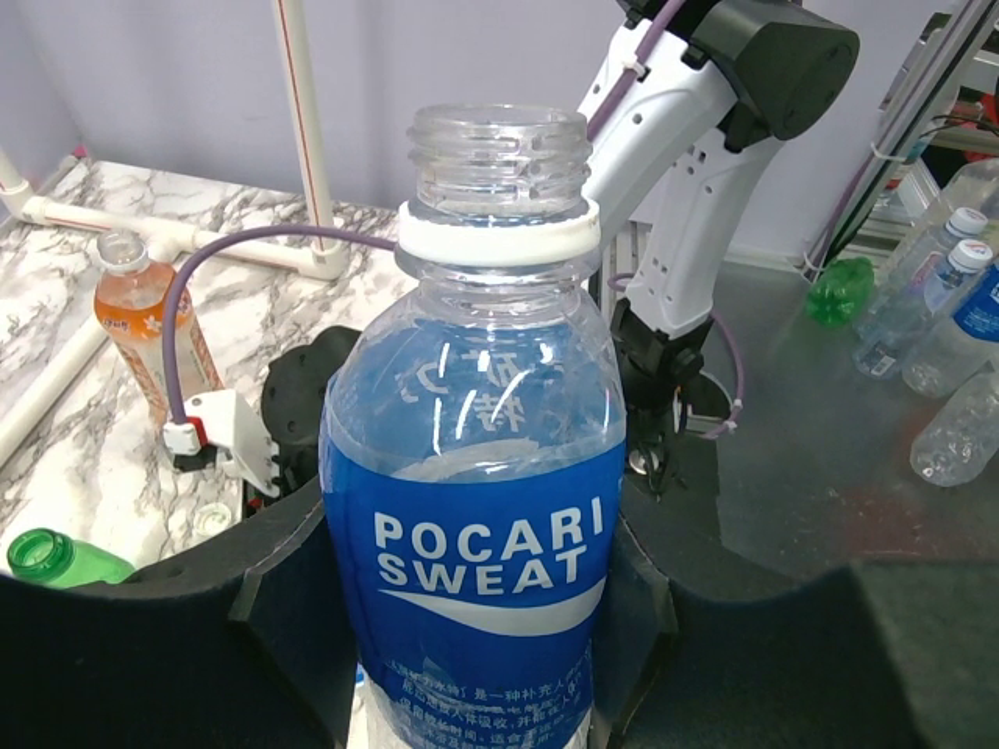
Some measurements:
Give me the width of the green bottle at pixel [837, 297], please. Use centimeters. 6.3 centimeters
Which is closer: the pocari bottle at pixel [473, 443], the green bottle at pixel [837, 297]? the pocari bottle
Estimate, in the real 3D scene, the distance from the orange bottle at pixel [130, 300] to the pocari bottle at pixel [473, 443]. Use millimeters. 459 millimeters
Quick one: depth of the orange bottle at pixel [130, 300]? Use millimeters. 448 millimeters
